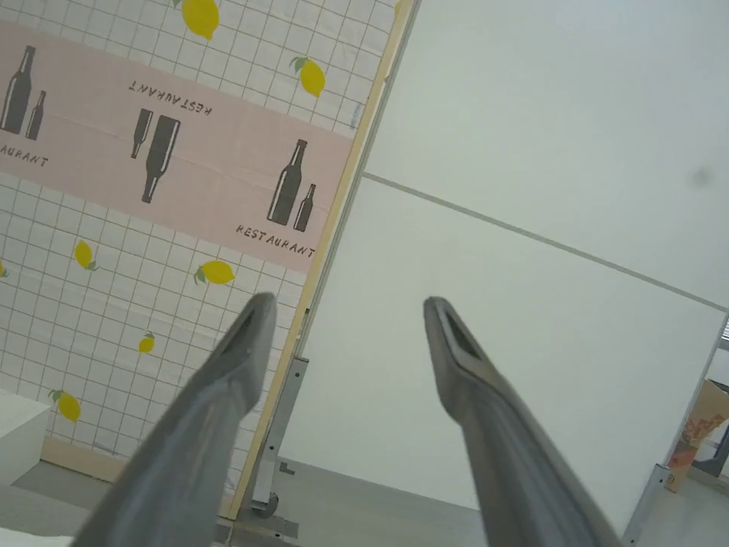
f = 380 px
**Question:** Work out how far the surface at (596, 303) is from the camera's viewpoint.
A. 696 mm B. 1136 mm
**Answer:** B. 1136 mm

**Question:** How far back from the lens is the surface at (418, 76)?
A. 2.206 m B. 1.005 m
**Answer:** B. 1.005 m

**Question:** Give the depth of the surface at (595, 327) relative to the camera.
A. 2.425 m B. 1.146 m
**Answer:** B. 1.146 m

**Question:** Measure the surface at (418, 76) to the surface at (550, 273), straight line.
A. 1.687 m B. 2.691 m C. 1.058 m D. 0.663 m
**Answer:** D. 0.663 m

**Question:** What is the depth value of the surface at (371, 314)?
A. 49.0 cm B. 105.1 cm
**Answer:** B. 105.1 cm

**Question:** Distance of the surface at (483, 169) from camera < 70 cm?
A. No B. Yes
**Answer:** A. No

